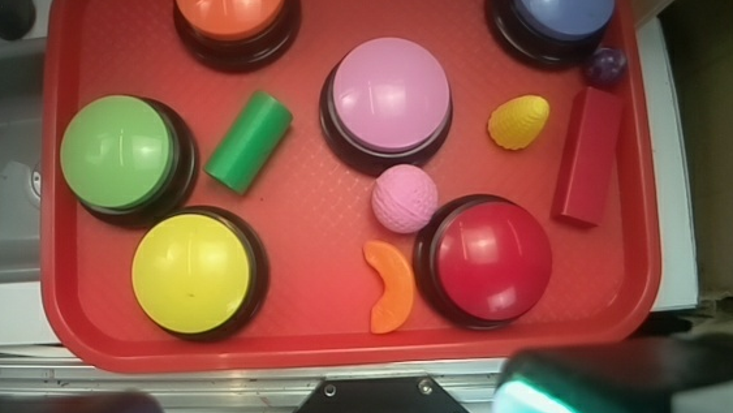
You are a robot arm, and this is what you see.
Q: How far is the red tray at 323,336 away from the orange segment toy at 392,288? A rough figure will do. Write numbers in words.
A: six centimetres
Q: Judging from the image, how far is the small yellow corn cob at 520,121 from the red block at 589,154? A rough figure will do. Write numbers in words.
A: six centimetres
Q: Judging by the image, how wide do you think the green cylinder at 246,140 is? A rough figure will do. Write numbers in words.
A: three centimetres
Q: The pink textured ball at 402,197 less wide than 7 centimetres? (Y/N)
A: Y
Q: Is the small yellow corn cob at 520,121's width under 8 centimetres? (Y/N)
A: Y
